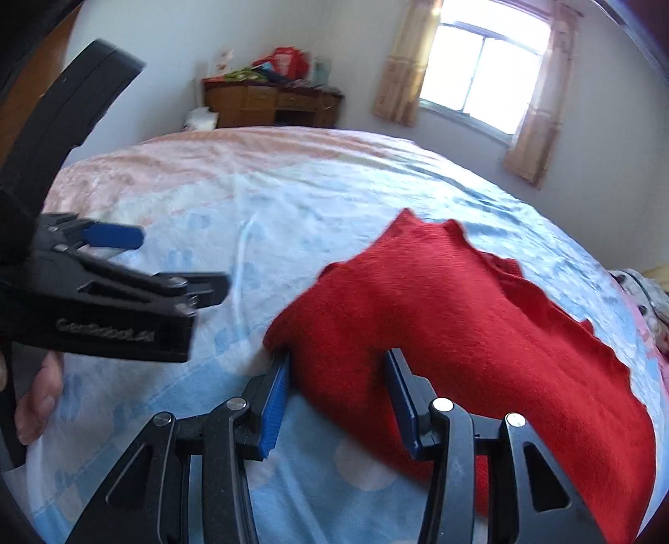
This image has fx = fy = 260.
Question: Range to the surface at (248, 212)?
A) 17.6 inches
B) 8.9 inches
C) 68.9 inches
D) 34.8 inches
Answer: B)

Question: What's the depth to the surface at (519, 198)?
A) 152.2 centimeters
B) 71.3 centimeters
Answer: A)

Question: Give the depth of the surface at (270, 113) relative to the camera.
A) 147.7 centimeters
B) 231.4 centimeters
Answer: A)

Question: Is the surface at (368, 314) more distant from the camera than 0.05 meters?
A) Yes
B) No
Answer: A)

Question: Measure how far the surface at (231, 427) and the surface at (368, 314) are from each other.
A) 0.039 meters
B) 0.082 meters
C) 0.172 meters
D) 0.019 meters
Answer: B)

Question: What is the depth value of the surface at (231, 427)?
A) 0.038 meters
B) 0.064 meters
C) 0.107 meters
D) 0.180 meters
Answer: B)

